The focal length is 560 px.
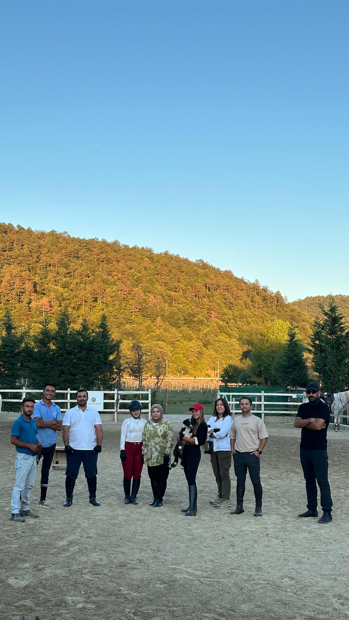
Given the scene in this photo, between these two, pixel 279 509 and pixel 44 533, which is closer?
pixel 44 533

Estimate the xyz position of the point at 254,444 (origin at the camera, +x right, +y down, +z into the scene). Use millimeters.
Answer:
(1106, 1848, 7781)

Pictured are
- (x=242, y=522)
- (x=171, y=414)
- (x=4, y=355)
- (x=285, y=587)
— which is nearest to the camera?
(x=285, y=587)

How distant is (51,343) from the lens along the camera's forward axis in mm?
45750

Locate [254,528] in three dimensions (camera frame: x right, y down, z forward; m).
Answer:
(1.00, 2.74, 7.09)

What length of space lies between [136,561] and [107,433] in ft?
50.5

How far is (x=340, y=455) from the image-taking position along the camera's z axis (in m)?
14.9

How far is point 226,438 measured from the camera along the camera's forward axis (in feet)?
28.0

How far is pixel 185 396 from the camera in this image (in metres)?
60.4

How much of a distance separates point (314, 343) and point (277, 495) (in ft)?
95.5

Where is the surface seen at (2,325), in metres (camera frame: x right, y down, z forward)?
(-14.88, 1.36, 48.84)

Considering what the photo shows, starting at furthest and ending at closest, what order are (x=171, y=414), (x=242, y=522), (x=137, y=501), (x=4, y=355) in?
(x=4, y=355)
(x=171, y=414)
(x=137, y=501)
(x=242, y=522)

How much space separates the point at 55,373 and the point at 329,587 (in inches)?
1418

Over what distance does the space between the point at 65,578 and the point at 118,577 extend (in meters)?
0.48

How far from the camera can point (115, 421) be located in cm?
2652

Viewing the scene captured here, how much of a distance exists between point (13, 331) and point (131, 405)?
1392 inches

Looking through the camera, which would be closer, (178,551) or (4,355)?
(178,551)

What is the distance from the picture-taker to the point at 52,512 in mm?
7852

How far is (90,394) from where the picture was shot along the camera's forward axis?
2466cm

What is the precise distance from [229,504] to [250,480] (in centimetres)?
191

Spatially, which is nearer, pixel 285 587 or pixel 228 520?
pixel 285 587

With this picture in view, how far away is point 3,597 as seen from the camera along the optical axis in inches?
181

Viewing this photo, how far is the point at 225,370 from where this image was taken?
7000cm
